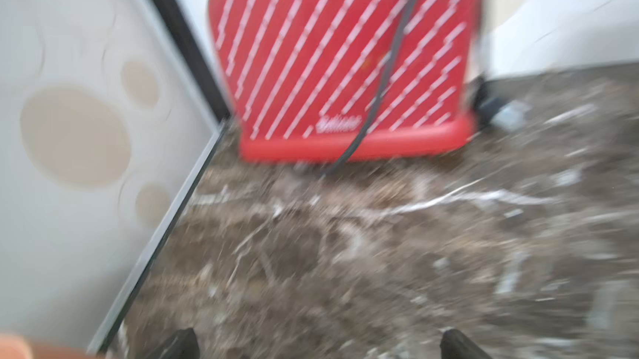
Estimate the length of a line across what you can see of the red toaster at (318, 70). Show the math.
Real size ≈ 23.9 cm
Opposite edges: (219, 70), (467, 70)
Size in pixels = 467 − 219 = 248 px
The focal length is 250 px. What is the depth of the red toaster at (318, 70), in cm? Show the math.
Depth = focal length × real size ÷ size in pixels = 250 × 23.9 ÷ 248 = 24.1 cm
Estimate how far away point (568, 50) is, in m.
0.35
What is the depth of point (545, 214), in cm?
21.8
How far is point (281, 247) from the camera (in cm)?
25.2
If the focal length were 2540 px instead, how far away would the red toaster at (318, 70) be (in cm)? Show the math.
Depth = focal length × real size ÷ size in pixels = 2540 × 23.9 ÷ 248 = 244.8 cm
